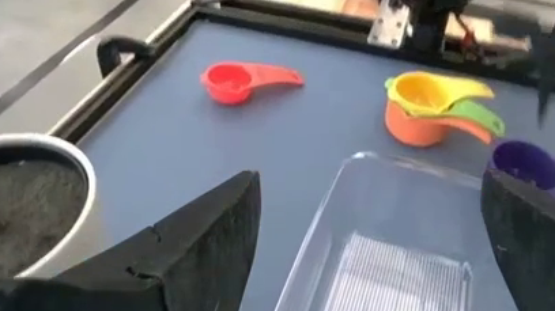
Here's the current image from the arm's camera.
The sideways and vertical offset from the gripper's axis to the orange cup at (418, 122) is 84 millimeters to the right and 125 millimeters down.
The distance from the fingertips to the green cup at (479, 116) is 414 millimeters.
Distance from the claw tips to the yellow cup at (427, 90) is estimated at 422 millimeters.
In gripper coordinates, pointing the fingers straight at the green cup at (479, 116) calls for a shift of 152 millimeters to the right and 116 millimeters down.
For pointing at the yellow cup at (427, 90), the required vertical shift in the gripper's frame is down.
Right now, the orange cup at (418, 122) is 397 millimeters from the gripper tips.
